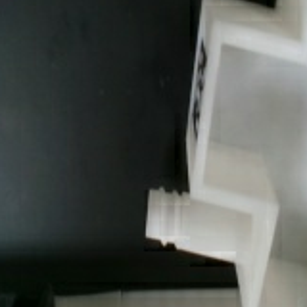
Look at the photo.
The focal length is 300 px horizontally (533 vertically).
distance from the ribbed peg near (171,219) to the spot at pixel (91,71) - 5.2 cm
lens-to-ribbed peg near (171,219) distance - 13.2 cm
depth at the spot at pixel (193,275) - 16.3 cm
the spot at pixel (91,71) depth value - 13.8 cm
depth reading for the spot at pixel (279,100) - 13.4 cm
